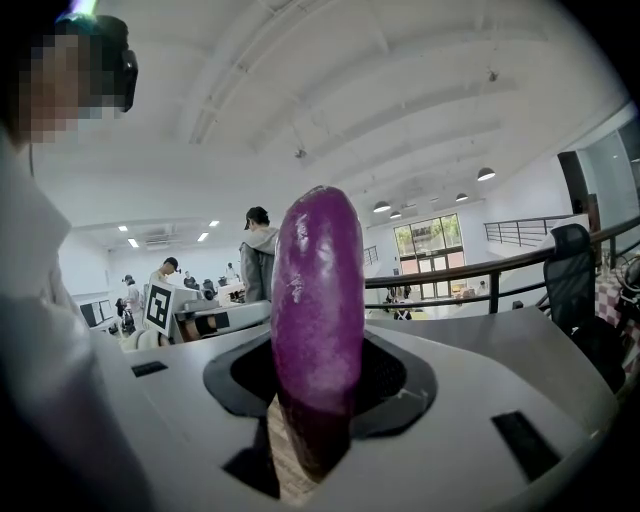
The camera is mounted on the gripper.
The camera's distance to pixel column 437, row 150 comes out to 3.27 m.
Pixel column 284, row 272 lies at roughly 0.08 m from the camera.
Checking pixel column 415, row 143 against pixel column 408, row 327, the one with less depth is pixel column 408, row 327.
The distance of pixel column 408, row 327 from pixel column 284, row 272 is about 0.95 m.
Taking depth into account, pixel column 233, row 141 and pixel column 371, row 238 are 6.86 m apart.
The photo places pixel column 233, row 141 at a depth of 2.09 m.
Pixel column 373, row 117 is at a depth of 2.44 m.
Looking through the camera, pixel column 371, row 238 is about 7.44 m away.
